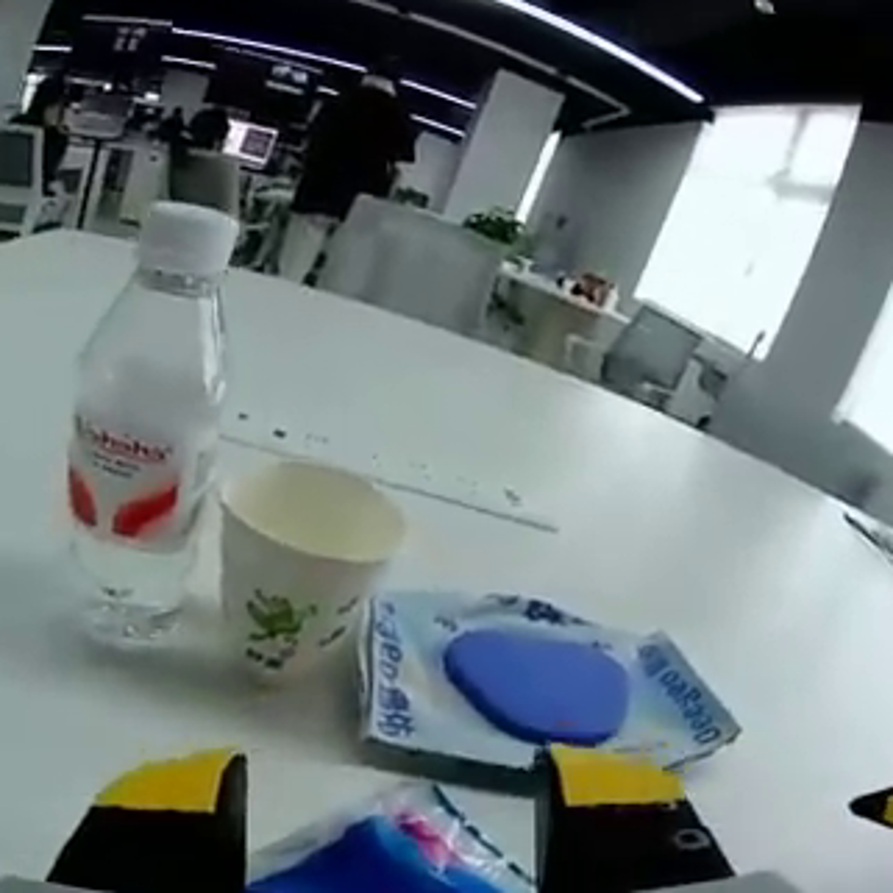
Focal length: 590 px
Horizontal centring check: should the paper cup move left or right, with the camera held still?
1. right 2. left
1.
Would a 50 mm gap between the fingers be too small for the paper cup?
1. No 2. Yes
2.
